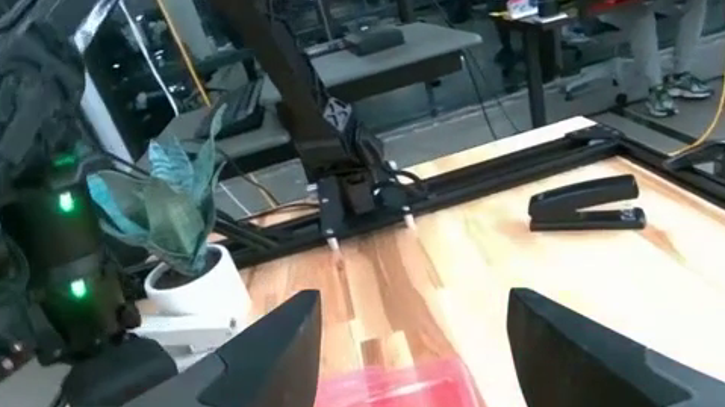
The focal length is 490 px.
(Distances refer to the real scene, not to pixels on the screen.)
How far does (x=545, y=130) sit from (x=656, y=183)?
0.858 ft

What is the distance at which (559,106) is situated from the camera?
3219 mm

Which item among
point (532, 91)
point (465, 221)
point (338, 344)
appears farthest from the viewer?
point (532, 91)

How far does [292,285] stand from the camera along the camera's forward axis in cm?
58.2

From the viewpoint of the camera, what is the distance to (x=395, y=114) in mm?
3537

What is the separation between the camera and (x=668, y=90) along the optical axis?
290.8cm

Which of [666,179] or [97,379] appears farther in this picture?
[666,179]

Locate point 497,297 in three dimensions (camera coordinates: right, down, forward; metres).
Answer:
(0.130, 0.090, 0.465)

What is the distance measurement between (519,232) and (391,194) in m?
0.184

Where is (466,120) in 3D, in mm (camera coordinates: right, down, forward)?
(724, -572, 3386)

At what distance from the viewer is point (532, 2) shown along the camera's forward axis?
2.335 m

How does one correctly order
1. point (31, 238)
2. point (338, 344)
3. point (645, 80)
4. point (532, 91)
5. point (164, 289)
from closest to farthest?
1. point (31, 238)
2. point (338, 344)
3. point (164, 289)
4. point (532, 91)
5. point (645, 80)

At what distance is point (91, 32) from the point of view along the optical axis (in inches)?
11.62

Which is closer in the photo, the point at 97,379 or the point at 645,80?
the point at 97,379

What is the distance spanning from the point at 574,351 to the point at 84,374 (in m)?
0.303

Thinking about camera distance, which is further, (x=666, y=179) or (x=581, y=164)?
(x=581, y=164)

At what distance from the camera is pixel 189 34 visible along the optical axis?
129.06 inches

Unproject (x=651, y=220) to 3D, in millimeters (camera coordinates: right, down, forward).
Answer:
(306, 18, 507)

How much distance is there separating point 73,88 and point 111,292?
0.400 feet

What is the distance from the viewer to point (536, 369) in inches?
3.45

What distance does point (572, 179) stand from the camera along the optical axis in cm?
63.3

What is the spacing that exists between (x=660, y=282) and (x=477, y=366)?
184 millimetres

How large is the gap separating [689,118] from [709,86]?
1.352 ft
